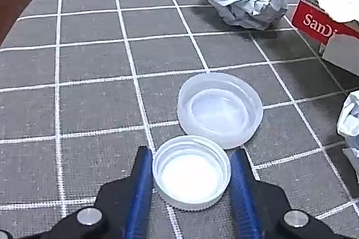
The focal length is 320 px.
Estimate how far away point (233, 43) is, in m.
0.198
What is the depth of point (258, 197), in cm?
8.8
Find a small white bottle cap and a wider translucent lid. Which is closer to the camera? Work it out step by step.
Small white bottle cap: pixel (192, 176), depth ≈ 12.3 cm
Wider translucent lid: pixel (220, 109), depth ≈ 15.1 cm
Compare the depths: 12.3 < 15.1
Closer: small white bottle cap
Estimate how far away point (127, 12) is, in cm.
20.6
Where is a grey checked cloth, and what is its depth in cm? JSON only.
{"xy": [90, 54], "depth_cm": 17.2}
